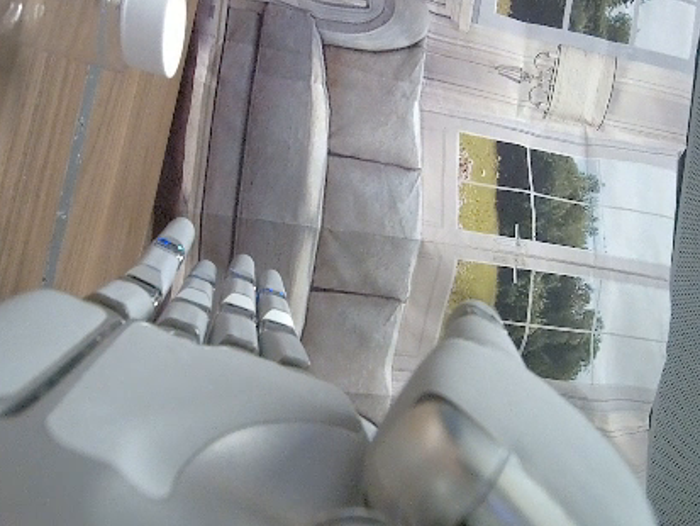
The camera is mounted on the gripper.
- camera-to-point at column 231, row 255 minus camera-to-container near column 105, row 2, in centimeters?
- 38 centimetres
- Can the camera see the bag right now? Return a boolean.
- false
